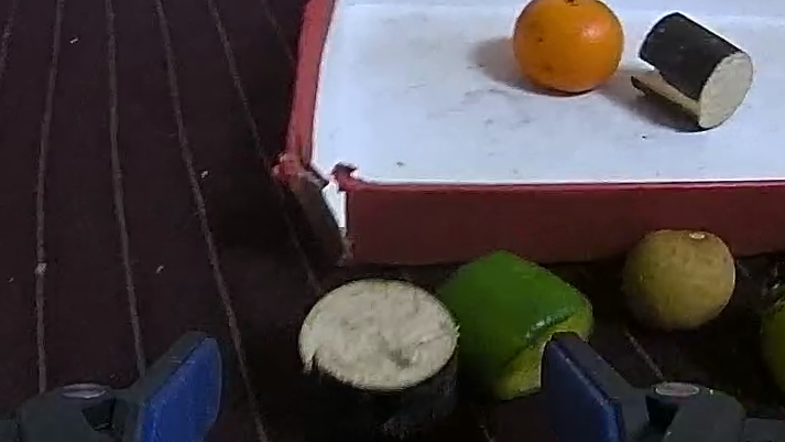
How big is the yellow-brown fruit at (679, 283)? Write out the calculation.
Real size ≈ 2.6 cm
Edges: (679, 230), (679, 331)
Size in the image = 331 - 230 = 101 px
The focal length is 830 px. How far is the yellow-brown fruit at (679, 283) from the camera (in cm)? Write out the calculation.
Distance = focal length × real size / size in the image = 830 × 2.6 / 101 = 21.4 cm
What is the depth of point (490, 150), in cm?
28.1
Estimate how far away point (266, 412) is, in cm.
18.3
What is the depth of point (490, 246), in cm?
21.9
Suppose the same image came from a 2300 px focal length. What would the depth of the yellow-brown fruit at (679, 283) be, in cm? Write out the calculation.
Distance = focal length × real size / size in the image = 2300 × 2.6 / 101 = 59.2 cm
